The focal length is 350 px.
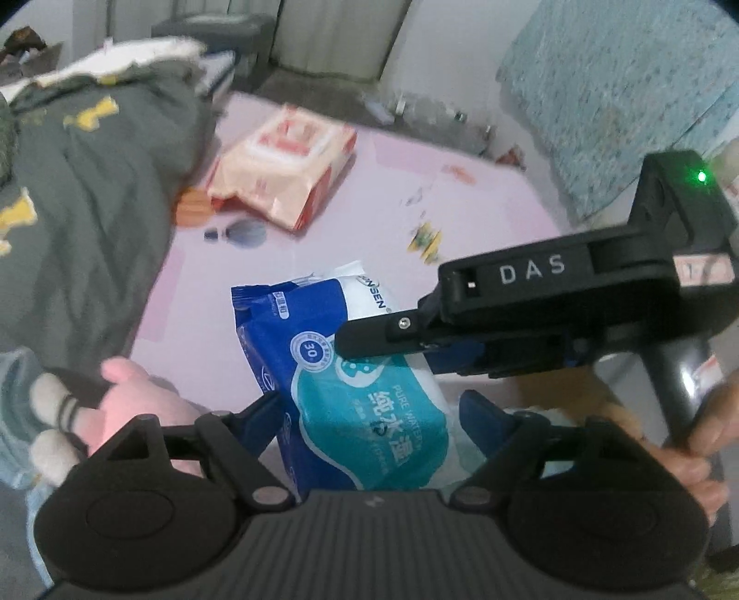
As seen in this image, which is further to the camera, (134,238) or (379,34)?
(379,34)

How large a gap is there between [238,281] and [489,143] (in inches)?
70.05

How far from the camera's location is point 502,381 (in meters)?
0.32

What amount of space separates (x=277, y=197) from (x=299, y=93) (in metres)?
1.63

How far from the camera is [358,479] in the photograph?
0.467ft

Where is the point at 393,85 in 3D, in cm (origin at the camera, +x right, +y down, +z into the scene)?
(12.0, -138.2, 172.4)

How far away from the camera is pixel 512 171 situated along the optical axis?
1.980ft

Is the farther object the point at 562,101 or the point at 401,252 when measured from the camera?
the point at 562,101

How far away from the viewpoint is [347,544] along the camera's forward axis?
0.157 feet

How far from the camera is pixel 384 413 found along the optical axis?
156 millimetres

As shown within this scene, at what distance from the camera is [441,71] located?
62.68 inches

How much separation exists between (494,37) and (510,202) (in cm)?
164.3

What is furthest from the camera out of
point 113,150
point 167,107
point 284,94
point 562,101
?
point 284,94

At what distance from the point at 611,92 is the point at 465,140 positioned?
78.8 cm

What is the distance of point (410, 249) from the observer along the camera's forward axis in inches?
14.96

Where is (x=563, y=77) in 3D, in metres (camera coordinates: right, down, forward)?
(0.853, -1.068, 1.086)

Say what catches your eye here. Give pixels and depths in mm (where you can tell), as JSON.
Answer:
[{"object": "pink table", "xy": [485, 222], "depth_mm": 462}, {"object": "teal patterned cloth", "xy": [624, 93], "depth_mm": 812}, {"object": "pink plush toy", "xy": [134, 397]}]

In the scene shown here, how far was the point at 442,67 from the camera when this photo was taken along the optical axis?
1568 millimetres
